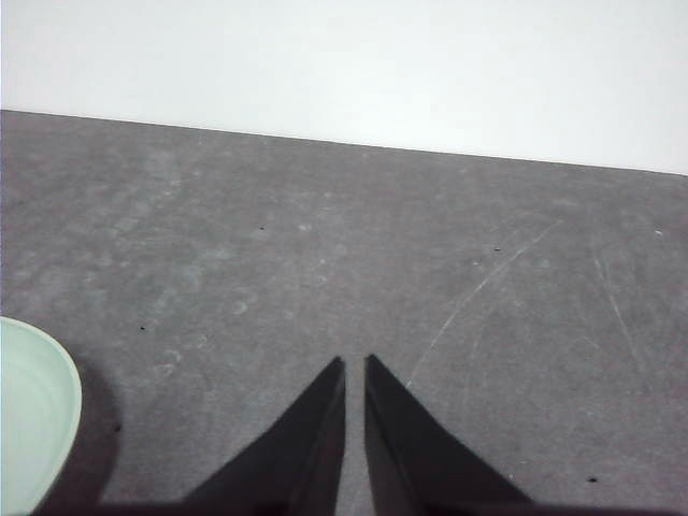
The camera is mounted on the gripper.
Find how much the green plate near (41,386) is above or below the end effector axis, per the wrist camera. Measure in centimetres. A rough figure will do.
9 centimetres down.
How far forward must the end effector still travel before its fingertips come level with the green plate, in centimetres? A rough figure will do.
About 11 centimetres.
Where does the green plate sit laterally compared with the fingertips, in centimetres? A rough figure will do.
17 centimetres left.
